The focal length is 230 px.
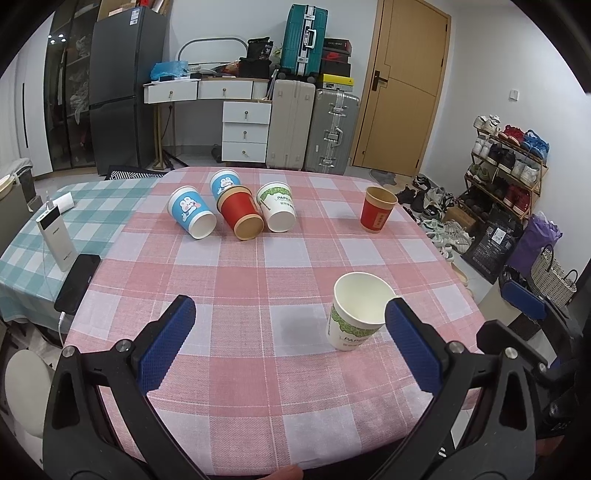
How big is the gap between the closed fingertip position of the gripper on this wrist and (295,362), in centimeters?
16.5

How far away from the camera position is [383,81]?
2.04 metres

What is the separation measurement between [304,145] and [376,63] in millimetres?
1473

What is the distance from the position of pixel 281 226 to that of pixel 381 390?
331 mm

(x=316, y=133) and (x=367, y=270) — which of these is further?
(x=316, y=133)

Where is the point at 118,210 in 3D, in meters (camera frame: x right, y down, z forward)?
(-0.554, -0.075, 0.578)

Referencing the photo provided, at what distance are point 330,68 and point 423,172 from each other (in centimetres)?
213.5

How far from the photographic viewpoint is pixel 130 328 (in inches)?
9.08

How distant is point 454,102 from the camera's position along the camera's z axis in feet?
6.66

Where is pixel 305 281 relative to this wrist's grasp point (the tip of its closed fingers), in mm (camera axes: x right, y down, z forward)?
(25, 41, 224)

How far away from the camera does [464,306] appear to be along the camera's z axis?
0.33 meters

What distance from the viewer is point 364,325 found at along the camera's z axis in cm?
21.2

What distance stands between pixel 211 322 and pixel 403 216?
0.55 metres

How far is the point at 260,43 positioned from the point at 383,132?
1.82 metres

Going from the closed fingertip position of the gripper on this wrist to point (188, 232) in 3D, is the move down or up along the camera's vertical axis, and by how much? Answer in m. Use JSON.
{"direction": "up", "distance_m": 0.036}

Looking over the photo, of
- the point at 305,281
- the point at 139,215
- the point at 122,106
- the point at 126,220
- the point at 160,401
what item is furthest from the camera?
the point at 122,106

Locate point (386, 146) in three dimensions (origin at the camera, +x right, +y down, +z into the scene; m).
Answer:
(1.236, -1.103, 2.557)

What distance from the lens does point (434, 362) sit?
0.06 m

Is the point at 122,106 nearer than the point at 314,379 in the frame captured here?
No

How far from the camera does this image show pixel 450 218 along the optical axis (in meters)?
1.64

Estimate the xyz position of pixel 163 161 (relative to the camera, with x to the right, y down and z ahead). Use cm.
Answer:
(-121.6, -69.2, 187.9)

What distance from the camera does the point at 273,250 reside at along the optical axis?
40.4 cm

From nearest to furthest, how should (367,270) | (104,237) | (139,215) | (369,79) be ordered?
1. (367,270)
2. (139,215)
3. (104,237)
4. (369,79)

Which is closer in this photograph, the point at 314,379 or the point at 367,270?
the point at 314,379

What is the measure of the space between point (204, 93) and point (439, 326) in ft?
6.15

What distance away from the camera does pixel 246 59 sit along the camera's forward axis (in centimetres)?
134.7

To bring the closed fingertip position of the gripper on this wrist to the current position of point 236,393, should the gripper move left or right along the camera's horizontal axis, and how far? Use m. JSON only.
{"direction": "left", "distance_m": 0.058}
